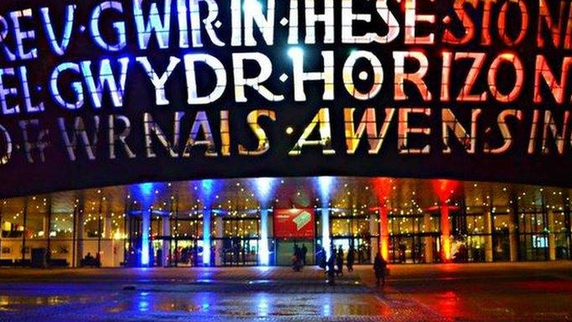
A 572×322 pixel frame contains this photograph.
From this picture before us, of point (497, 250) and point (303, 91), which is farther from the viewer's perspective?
point (497, 250)

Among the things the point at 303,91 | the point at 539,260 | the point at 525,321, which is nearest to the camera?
the point at 525,321

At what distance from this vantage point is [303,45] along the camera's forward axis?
44621 millimetres

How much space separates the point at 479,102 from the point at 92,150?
2784 cm

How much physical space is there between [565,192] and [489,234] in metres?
14.5

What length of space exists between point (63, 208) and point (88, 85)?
832 inches

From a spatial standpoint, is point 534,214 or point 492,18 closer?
point 492,18

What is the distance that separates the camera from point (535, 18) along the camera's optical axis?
4611 centimetres

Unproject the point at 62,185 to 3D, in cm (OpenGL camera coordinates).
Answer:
(-1688, -186, -5216)

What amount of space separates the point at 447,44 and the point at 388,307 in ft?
87.6

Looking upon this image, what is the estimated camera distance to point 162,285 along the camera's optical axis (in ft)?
119

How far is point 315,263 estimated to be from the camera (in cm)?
6245

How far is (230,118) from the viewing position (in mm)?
46521

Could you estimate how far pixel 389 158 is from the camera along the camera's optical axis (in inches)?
1860

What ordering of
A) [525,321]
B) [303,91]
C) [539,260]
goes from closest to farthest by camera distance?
[525,321], [303,91], [539,260]

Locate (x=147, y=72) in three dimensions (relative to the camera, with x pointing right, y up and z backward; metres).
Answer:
(-9.29, 5.93, -46.32)

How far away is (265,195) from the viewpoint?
185 ft

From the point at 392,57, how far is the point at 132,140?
752 inches

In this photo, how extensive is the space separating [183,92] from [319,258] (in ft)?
51.6

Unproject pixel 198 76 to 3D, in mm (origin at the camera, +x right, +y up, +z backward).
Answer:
(-5810, 5679, -45938)

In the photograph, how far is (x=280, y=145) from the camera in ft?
155

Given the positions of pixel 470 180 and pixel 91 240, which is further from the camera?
pixel 91 240

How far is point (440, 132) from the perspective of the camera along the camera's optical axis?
46.8m
